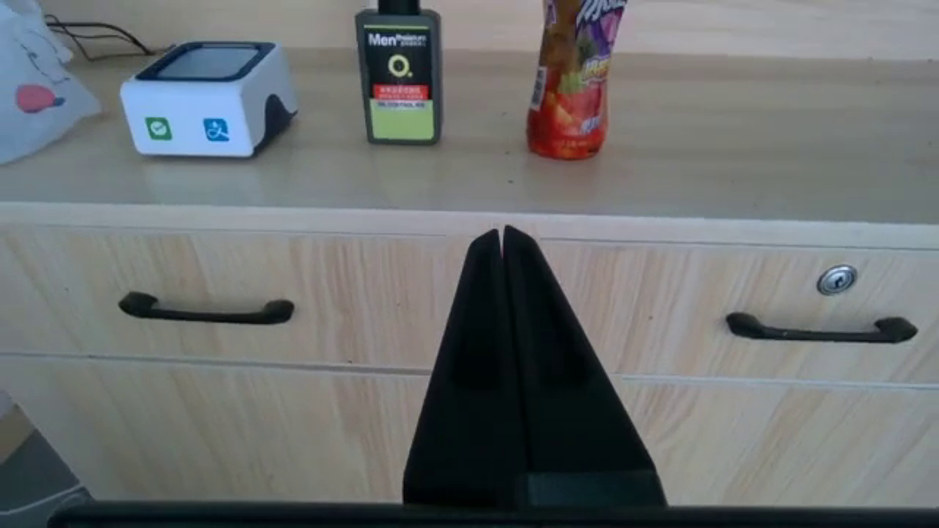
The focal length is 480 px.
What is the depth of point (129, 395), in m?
0.461
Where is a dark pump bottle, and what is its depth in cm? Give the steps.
Position in the image: (399, 28)
Edge pixels: (361, 74), (440, 70)
Apparent size = √((440 - 361)² + (74 - 70)²) = 79 px
Actual size ≈ 6.3 cm
Depth = focal length · actual size / apparent size = 480 · 6.3 / 79 = 38.3 cm
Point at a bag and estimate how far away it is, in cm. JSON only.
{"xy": [47, 100], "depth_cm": 40.5}
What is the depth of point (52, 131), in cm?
40.4
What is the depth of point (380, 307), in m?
0.373
